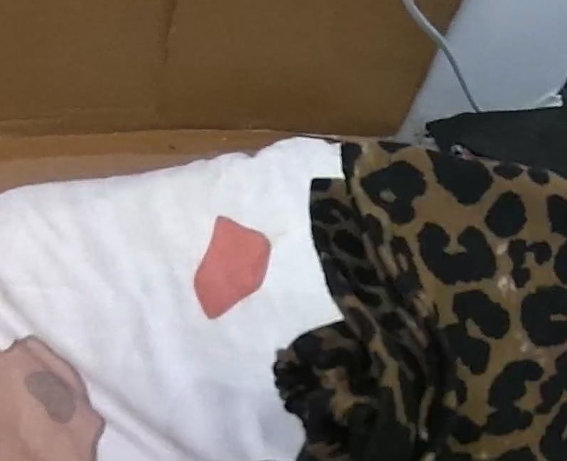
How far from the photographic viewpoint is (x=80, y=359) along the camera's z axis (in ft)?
0.883

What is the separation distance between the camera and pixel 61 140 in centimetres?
42.8

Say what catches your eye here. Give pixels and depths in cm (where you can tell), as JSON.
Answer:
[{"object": "folded leopard-print garment", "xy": [526, 314]}, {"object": "white printed bedsheet", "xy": [92, 257], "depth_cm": 32.0}]

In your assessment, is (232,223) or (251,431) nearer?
(251,431)

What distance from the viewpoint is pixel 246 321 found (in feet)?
1.021

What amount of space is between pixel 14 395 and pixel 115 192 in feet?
0.533

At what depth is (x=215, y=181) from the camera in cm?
38.8

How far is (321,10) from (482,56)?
6.84 inches

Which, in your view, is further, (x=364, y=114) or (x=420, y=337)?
(x=364, y=114)

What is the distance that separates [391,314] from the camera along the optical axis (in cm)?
14.0

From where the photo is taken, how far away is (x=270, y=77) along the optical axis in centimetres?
44.5

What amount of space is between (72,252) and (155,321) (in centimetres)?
7.5

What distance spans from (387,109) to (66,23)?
0.977ft

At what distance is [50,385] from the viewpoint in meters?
0.254

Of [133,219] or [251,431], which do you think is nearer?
[251,431]

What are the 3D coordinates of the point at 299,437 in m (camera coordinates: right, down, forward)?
(0.007, 0.107, 0.264)

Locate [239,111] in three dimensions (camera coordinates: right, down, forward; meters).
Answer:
(-0.041, -0.105, 0.463)

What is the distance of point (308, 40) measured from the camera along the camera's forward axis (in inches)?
16.69
